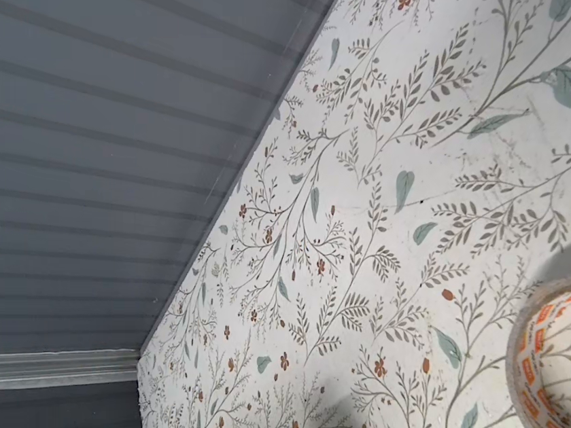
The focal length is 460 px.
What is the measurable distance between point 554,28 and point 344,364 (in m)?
0.274

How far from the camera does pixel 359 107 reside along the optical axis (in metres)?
0.408

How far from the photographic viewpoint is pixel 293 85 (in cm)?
51.2

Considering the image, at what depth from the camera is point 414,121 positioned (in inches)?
13.71

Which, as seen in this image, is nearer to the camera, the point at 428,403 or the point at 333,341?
the point at 428,403

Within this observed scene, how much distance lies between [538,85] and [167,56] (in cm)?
37.0

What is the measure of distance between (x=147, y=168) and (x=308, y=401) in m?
0.351

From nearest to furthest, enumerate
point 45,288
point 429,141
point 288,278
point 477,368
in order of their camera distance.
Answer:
1. point 477,368
2. point 429,141
3. point 288,278
4. point 45,288

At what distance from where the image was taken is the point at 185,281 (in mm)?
735

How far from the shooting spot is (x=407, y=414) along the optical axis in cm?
31.6

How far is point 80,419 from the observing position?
2.889 feet

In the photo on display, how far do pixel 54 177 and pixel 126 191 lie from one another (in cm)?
8.2

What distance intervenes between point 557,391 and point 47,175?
0.571 m

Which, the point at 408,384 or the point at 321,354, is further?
the point at 321,354

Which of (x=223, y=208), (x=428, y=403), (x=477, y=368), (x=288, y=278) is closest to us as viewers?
(x=477, y=368)

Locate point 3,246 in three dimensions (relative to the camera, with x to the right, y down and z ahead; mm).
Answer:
(-374, 45, 655)

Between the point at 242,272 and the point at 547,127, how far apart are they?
0.393 meters

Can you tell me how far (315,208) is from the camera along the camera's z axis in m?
0.449

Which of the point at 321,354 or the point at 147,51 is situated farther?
the point at 147,51

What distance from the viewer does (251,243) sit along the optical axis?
1.827ft

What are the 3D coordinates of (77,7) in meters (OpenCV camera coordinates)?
(-0.183, -0.171, 0.451)

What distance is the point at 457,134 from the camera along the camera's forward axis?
12.26 inches

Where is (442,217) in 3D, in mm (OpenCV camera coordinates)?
(111, 3, 313)
